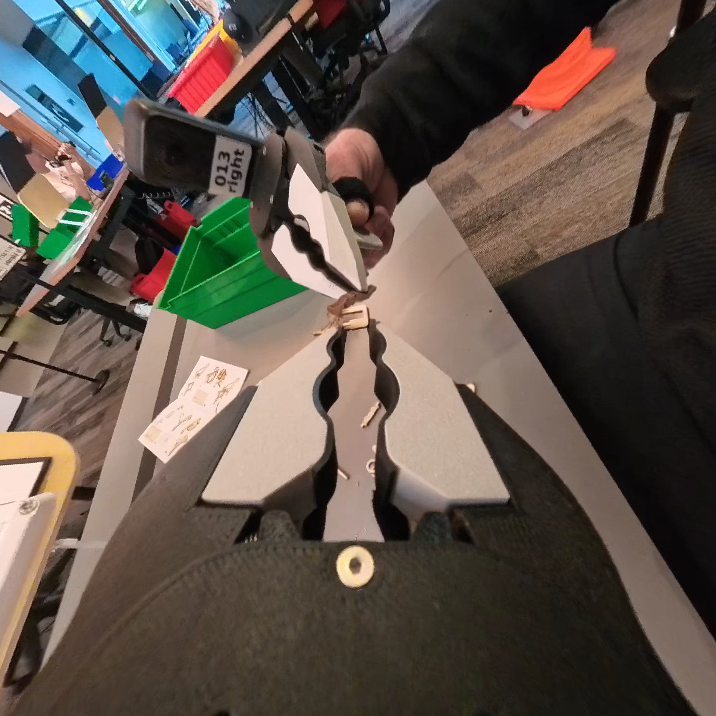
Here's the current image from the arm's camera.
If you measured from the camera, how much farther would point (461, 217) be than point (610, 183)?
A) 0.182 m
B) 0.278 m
B
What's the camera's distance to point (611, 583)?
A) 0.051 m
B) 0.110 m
A
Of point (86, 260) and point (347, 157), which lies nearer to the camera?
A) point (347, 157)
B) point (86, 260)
A
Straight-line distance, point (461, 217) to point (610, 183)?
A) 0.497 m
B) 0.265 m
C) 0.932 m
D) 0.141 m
A
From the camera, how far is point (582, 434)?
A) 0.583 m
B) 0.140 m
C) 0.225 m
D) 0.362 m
C
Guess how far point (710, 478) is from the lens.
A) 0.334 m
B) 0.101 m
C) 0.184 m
C
